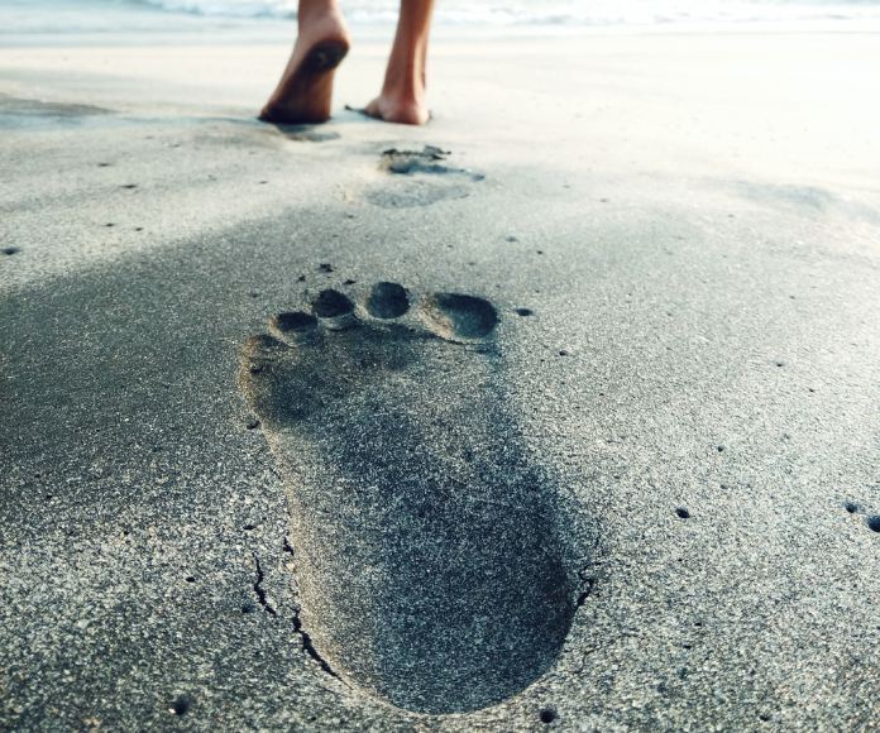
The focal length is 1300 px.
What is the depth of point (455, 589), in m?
0.472
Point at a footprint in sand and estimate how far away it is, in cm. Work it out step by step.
Location: (411, 498)
Endpoints: (331, 290), (483, 707)
Span in the image = √((483 − 331)² + (707 − 290)²) = 444 px
Actual span ≈ 17.0 cm
Depth = focal length × actual span / span in the image = 1300 × 17.0 / 444 = 49.8 cm
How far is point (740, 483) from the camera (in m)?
0.501
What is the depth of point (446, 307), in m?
0.590
